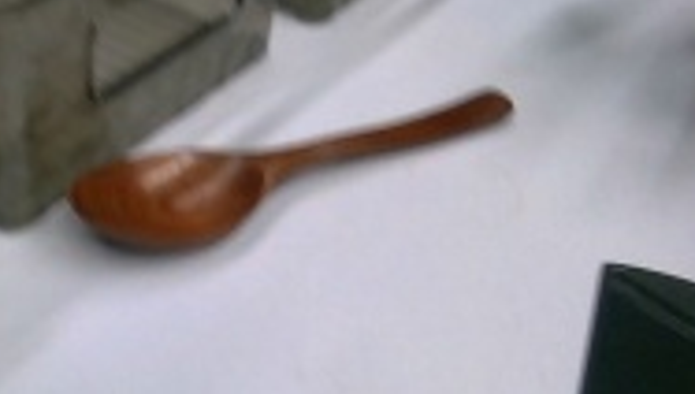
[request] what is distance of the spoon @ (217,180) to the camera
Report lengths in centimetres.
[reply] As far as I can tell, the spoon @ (217,180) is 25.1 centimetres from the camera.
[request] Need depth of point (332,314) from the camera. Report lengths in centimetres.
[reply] Along the camera's viewing axis, point (332,314) is 24.1 centimetres out.
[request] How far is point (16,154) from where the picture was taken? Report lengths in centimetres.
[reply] Point (16,154) has a depth from the camera of 21.9 centimetres.
